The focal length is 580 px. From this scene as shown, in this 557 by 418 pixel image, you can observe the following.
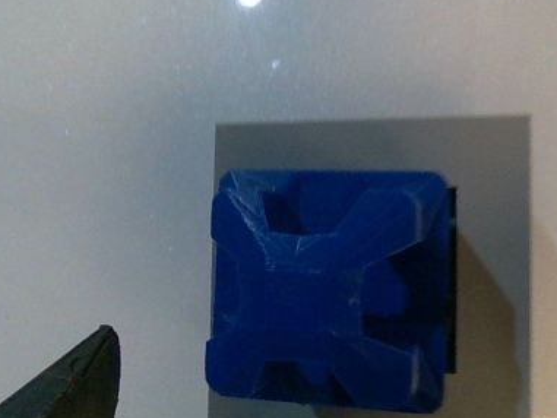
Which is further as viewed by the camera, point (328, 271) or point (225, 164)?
point (225, 164)

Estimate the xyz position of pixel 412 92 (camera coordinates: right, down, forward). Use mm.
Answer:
(54, -47, 233)

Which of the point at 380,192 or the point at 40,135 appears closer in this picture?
the point at 380,192

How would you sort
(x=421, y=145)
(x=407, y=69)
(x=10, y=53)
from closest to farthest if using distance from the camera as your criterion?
(x=421, y=145) < (x=407, y=69) < (x=10, y=53)

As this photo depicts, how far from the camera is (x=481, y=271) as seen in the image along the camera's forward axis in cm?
14.8

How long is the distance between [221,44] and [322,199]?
0.553 ft

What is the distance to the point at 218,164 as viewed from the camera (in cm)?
16.7

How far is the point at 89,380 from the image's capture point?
0.087 m

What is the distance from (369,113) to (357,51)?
0.026m

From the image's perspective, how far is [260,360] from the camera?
0.292 ft

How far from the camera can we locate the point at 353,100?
23.9 cm

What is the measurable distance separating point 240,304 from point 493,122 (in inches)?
3.71

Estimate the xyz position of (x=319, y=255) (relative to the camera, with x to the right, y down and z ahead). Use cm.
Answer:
(0.6, 0.7, 8.9)

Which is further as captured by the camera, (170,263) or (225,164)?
(170,263)

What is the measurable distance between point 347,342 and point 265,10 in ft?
0.646

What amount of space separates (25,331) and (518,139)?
0.223 metres

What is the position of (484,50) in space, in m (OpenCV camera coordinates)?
(0.082, -0.063, 0.228)

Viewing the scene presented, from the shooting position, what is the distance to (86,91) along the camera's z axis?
0.880 feet

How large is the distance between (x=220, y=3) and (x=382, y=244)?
0.197 m

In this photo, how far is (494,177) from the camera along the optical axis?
14.9 centimetres

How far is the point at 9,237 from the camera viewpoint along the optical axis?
0.272 m

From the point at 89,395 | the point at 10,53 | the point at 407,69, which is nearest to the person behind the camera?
the point at 89,395

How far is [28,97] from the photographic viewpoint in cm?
27.5
